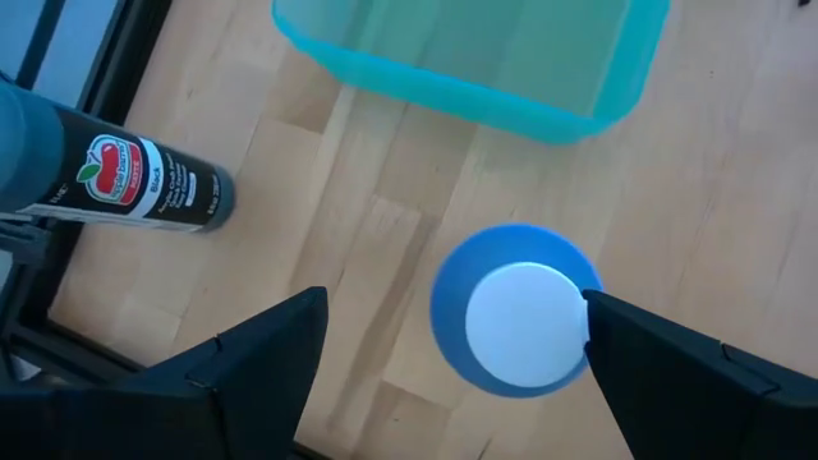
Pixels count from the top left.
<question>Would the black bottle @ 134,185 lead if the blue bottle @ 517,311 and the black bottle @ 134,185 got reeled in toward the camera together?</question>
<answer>No</answer>
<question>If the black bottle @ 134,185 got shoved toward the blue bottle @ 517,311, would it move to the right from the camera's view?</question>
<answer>Yes</answer>
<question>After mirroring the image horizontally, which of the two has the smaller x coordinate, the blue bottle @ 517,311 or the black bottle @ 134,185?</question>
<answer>The blue bottle</answer>
